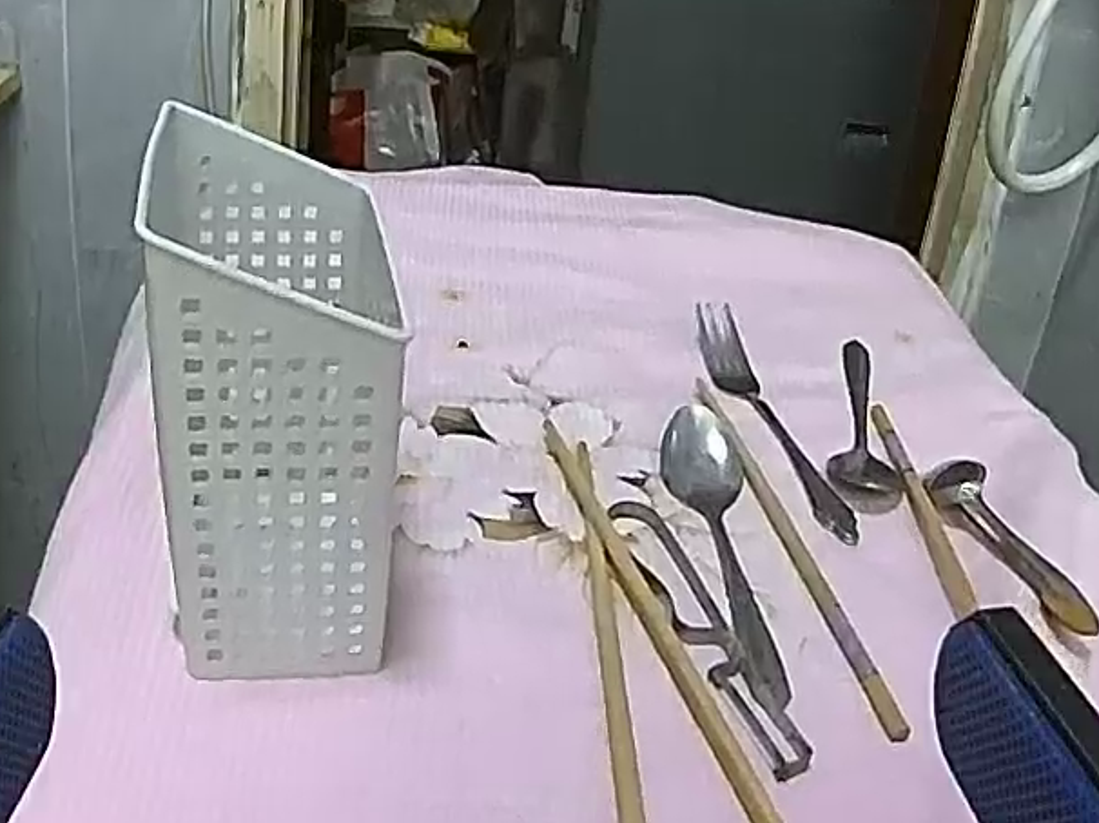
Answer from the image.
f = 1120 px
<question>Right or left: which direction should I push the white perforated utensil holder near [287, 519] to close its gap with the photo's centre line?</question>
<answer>right</answer>
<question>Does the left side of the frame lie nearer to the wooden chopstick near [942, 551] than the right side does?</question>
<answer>no</answer>
